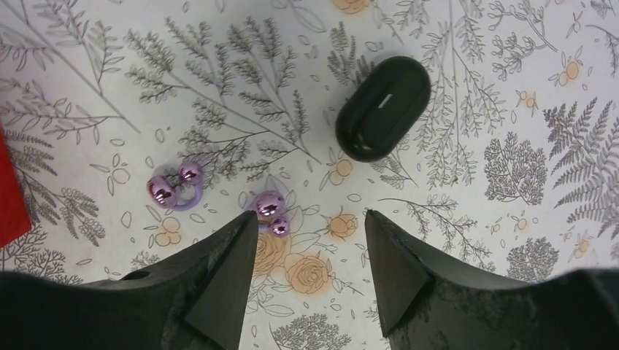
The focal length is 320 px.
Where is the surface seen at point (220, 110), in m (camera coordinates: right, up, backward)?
(-0.051, 0.037, -0.173)

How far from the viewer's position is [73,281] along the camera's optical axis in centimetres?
16.9

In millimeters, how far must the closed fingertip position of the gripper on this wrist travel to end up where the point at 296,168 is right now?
49

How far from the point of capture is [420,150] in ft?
0.698

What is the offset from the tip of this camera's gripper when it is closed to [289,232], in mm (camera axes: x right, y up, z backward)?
(-13, -15, -46)

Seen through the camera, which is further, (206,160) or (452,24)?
(452,24)

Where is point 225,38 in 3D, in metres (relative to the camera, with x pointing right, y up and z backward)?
(-0.046, 0.074, -0.166)

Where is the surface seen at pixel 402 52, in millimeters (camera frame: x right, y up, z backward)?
(56, 79, -195)

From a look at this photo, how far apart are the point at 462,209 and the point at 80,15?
0.841ft

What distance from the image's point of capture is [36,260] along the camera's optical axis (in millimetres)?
162

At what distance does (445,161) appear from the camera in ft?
0.721

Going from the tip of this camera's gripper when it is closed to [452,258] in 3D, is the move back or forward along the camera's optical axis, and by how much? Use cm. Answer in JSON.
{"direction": "back", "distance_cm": 6.3}

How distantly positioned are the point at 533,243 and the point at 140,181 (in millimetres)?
296

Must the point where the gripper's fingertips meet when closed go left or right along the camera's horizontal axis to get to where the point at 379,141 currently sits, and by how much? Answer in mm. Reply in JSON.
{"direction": "right", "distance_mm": 39}

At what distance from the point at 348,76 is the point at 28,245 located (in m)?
0.195

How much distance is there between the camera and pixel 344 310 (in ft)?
0.728

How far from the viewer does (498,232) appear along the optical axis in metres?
0.247

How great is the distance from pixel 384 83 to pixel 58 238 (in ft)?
0.630

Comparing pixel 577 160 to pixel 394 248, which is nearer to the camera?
pixel 394 248

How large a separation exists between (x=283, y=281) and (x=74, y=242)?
11.9 centimetres

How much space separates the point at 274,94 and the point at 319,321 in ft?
0.507

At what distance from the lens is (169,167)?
171 millimetres

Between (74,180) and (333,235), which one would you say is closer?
(74,180)

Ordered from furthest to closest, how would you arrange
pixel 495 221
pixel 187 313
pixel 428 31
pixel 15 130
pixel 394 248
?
pixel 495 221 → pixel 428 31 → pixel 15 130 → pixel 394 248 → pixel 187 313

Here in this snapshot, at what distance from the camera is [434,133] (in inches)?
8.39

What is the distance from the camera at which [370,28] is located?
186mm

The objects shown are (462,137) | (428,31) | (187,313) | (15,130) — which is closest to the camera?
(187,313)
